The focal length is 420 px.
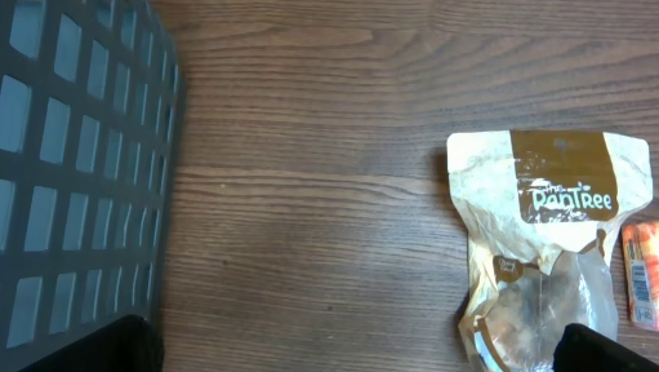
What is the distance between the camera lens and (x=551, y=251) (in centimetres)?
26.3

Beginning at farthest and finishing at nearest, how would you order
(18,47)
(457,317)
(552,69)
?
1. (552,69)
2. (457,317)
3. (18,47)

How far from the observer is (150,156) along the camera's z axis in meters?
0.280

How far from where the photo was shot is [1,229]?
155 mm

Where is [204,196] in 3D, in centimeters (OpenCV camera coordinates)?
(-9.9, 0.9, 34.0)

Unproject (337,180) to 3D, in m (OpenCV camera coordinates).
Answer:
(0.007, -0.004, 0.333)

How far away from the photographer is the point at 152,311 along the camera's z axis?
0.315m

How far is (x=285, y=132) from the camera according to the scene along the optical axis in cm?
34.2

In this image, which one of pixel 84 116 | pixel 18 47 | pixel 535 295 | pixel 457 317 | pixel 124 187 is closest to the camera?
pixel 18 47

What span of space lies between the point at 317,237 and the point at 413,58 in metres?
0.164

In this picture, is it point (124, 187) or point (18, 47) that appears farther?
point (124, 187)

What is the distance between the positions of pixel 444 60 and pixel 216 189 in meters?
0.212

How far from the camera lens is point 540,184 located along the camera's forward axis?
10.48 inches

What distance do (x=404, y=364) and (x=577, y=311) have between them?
127 mm

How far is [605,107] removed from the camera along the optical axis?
0.321m

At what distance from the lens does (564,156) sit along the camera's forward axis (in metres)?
0.271

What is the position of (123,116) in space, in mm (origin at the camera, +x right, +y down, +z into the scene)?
(-113, -38, 237)

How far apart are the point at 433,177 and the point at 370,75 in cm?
9.8

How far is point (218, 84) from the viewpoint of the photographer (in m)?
0.353

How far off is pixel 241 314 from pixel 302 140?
0.144 meters

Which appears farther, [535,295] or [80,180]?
[535,295]

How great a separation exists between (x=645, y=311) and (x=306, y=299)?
244 mm

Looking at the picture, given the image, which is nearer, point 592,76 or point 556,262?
point 556,262
